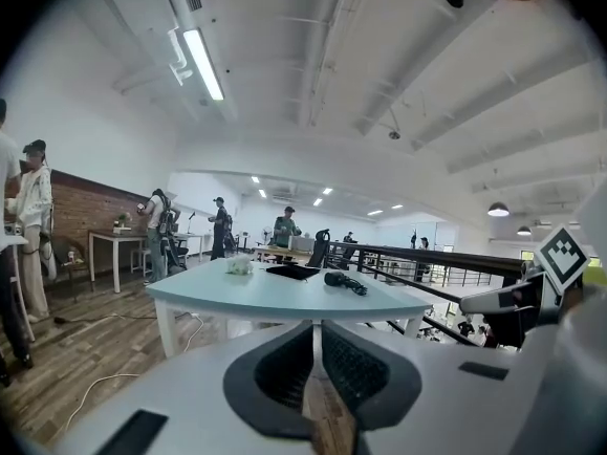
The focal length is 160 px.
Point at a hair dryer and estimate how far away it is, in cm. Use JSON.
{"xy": [339, 281], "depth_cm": 80.8}
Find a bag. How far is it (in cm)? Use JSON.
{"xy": [291, 272], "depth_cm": 96.6}
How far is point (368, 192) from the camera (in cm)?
323.6
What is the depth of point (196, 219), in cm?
381.6
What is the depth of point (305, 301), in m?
0.570
